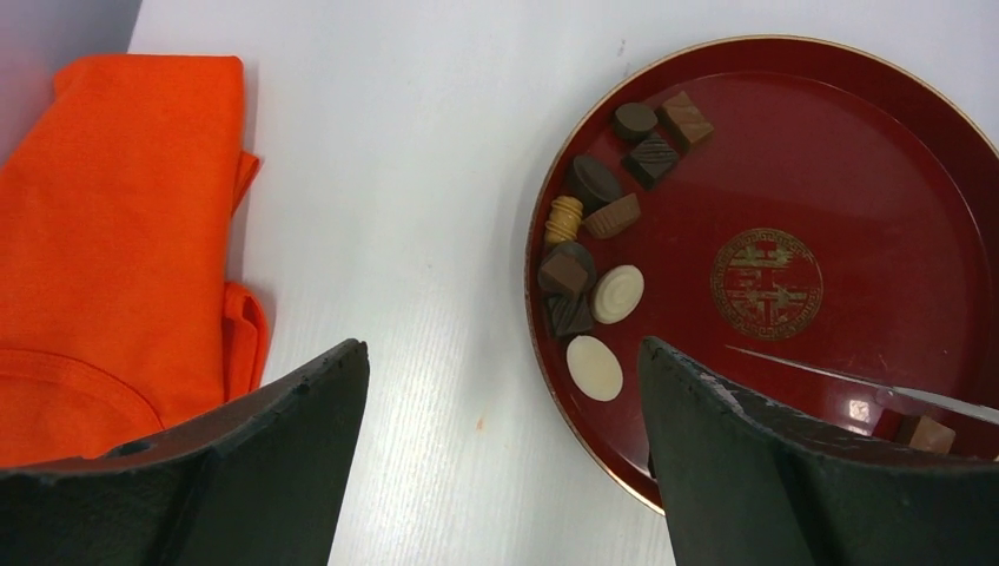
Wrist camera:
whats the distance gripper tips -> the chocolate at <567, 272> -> ~14.8 centimetres
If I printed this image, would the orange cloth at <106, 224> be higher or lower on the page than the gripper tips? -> higher
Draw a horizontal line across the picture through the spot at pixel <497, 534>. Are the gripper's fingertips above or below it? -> above
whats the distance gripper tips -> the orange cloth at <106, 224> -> ~29.1 centimetres
